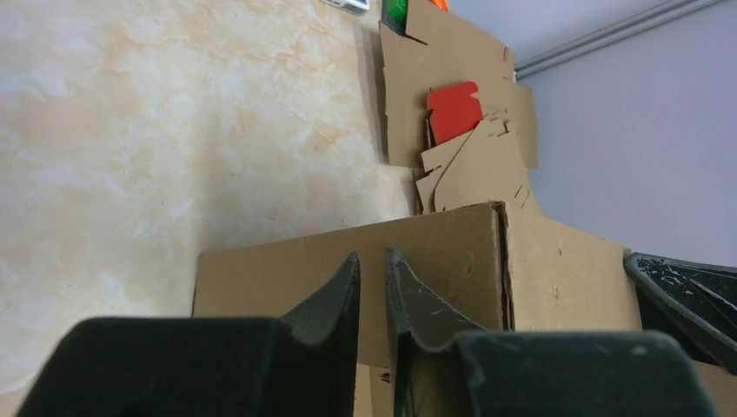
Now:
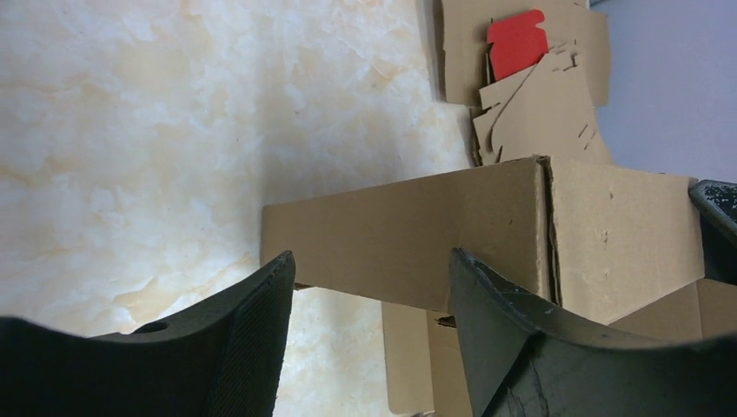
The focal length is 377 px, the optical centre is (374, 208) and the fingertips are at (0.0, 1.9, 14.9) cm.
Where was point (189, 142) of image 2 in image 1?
[103, 207]
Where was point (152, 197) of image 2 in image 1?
[48, 272]
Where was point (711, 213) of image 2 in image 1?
[645, 284]
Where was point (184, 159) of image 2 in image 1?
[95, 226]
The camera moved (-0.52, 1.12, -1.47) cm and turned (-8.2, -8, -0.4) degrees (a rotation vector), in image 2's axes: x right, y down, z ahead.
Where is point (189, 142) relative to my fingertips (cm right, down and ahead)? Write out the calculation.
Same point in image 1: (103, 207)
Lens distortion: small, but the parallax is too slight for a reliable depth
Depth: about 29.7 cm
Right of the camera = (x - centre x) * depth / focal length = (189 - 374) * 29.7 / 377 = -14.6 cm
Down from the camera = (y - centre y) * depth / focal length = (142 - 208) * 29.7 / 377 = -5.2 cm
Offset = (right, down, depth) - fingertips = (-14.6, -5.2, 29.7) - (0.0, 1.9, 14.9) = (-14.6, -7.1, 14.8) cm
Between the fingers? no
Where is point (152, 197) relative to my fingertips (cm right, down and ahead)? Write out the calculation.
Same point in image 1: (48, 272)
Lens distortion: small, but the parallax is too slight for a reliable depth
Depth: about 28.1 cm
Right of the camera: about -16.7 cm
Down from the camera: about -0.8 cm
Offset = (right, down, depth) - fingertips = (-16.7, -0.8, 28.1) - (0.0, 1.9, 14.9) = (-16.7, -2.7, 13.2) cm
Between the fingers? no
